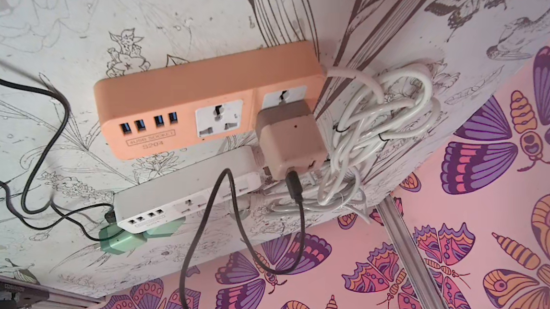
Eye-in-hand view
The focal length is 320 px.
Operator: Out of the orange power strip near (200, 105) and the white power strip near (191, 203), which one is the farther away?
Robot: white power strip
Operator: For a 63 mm opening, is the beige adapter near (288, 143) narrow enough? Answer yes or no.
Robot: Yes.
Operator: What distance separates the orange power strip near (200, 105) from the white power strip near (191, 203) (mm)? Just the number.
Robot: 152
Operator: I'd like the distance from the camera to the beige adapter near (288, 143). [mm] Just the number.
Robot: 231
